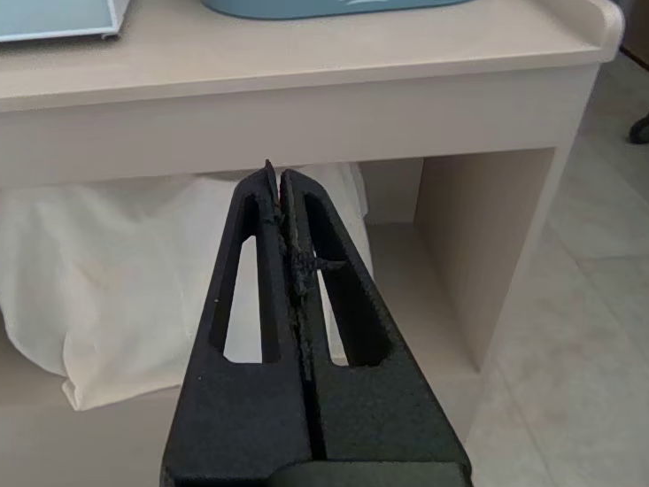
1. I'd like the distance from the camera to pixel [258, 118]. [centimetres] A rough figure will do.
around 52 cm
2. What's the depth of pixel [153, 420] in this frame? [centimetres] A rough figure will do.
around 84 cm
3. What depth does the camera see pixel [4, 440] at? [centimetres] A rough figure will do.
around 83 cm
